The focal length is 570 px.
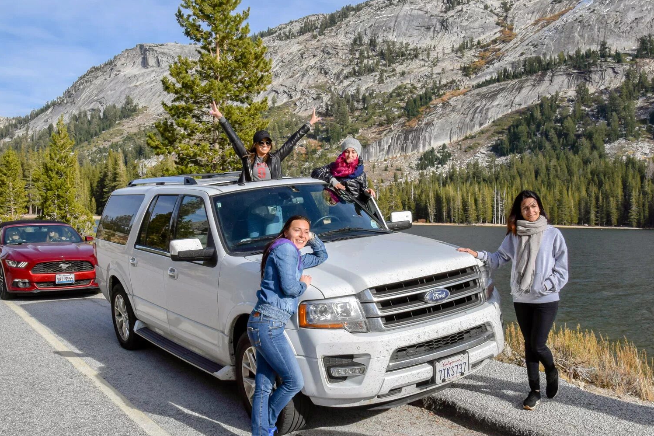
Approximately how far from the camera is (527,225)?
16.0 feet

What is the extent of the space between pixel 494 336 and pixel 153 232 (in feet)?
12.5

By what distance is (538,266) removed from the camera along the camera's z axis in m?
4.81

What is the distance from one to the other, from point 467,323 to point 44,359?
5111 millimetres

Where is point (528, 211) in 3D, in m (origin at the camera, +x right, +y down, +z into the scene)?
(1.69, -0.05, 4.85)

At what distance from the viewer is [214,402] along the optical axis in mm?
5230

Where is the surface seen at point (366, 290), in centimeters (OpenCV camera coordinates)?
(28, 51, 403)

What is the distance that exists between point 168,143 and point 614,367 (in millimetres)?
25606

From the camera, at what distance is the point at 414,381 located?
4.03 metres

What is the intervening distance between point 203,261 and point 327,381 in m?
1.78

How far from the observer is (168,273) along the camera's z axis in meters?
5.72

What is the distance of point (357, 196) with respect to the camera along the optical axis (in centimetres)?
629

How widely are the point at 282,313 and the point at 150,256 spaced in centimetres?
287

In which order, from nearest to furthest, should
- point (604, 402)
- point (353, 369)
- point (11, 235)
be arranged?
point (353, 369), point (604, 402), point (11, 235)

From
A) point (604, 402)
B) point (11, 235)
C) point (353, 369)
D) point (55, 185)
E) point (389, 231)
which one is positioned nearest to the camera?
point (353, 369)

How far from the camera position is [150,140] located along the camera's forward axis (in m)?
27.6

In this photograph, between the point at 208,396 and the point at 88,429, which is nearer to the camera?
the point at 88,429

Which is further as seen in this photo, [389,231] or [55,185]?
[55,185]

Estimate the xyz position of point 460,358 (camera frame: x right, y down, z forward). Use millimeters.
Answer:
(1016, 1067, 4306)

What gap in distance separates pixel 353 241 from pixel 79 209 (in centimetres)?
3347

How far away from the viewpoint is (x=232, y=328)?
15.2 ft

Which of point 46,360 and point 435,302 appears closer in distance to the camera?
point 435,302

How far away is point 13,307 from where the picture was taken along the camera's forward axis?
10240 mm
